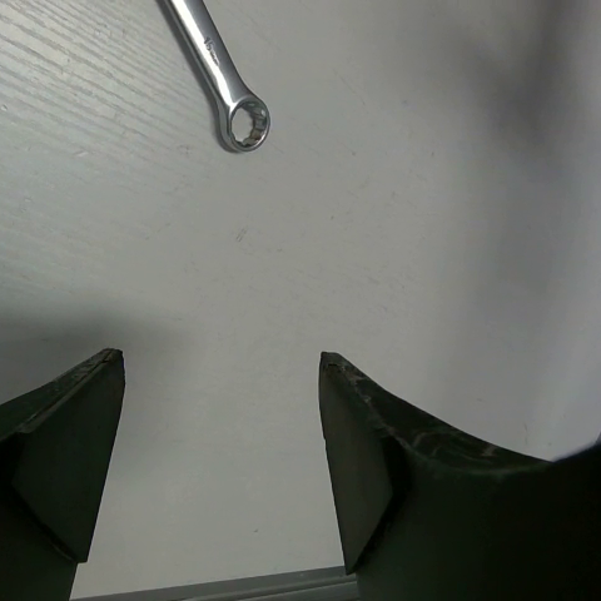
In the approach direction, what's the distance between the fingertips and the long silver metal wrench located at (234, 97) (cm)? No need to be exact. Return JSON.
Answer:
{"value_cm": 11}
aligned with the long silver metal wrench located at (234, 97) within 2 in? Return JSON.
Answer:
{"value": true}
